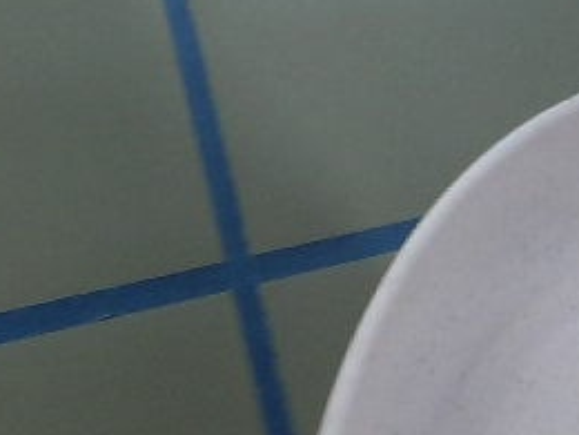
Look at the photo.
* **pixel <446, 132> distance from viewpoint:** 41.1 centimeters
* **nearest to cam (pixel <94, 27>|pixel <397, 420>):** pixel <397, 420>
* **distance pixel <18, 65> to pixel <446, 132>:** 16.7 centimeters
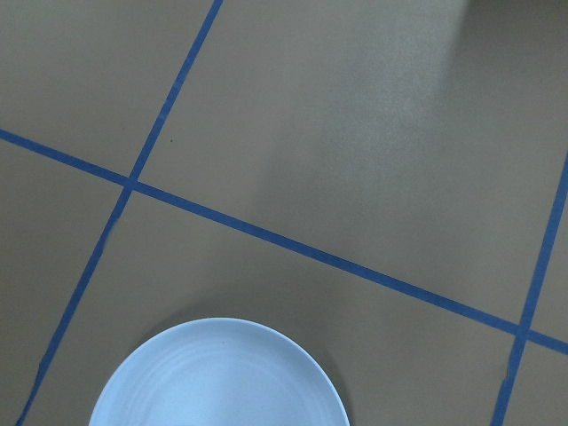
* **pixel <254, 396> distance from viewpoint:** 37.5 centimeters
* **nearest to cam (pixel <508, 267>|pixel <197, 35>):** pixel <508, 267>
* **distance pixel <508, 267> to pixel <254, 396>:** 26.6 centimeters
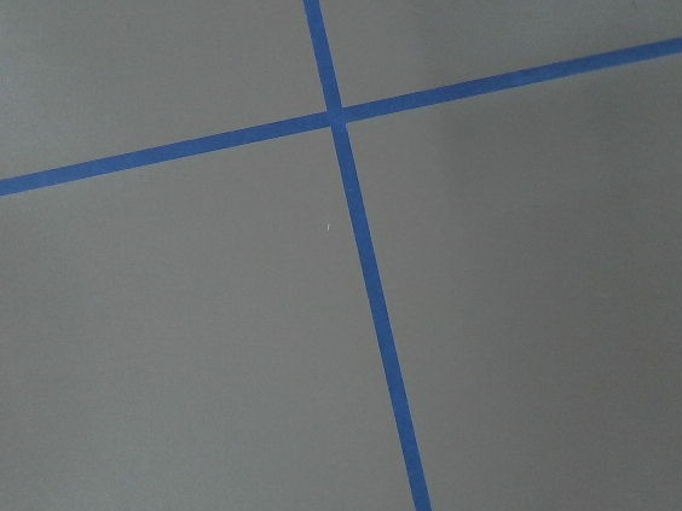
* **pixel <409, 398> distance from viewpoint:** 35.5 centimeters
* **distance pixel <285, 407> to pixel <311, 18>:** 24.6 centimeters
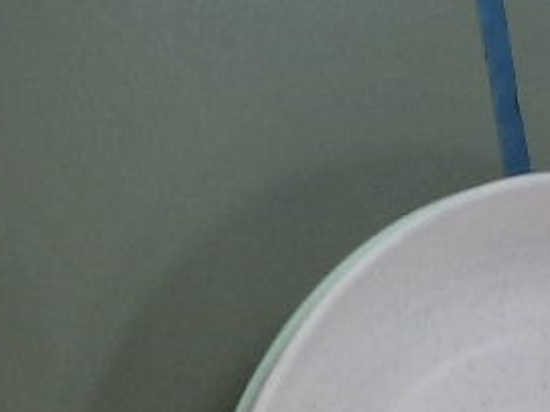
* **pixel <398, 191> distance from viewpoint:** 28.7 centimeters
* **distance pixel <15, 404> to pixel <145, 398>:** 3.3 centimeters
